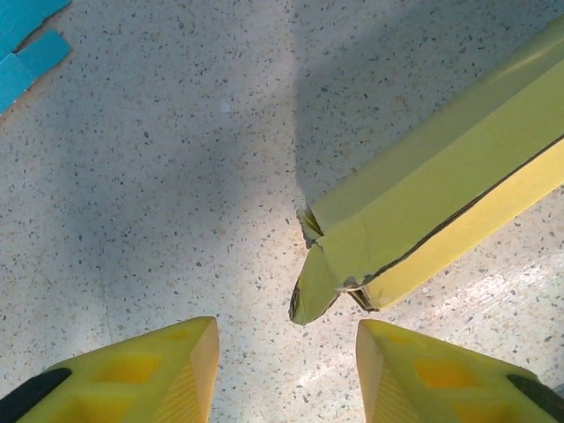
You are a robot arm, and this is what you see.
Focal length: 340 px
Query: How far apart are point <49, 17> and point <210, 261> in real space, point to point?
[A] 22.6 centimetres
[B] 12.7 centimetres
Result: A
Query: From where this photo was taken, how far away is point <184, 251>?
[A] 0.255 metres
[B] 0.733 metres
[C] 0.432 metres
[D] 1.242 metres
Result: A
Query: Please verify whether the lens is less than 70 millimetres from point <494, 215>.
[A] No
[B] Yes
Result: A
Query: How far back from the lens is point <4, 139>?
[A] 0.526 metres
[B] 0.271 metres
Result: B
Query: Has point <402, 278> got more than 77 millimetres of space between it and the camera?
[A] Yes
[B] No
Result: A
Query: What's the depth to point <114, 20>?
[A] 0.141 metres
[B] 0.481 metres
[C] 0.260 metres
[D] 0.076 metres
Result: C
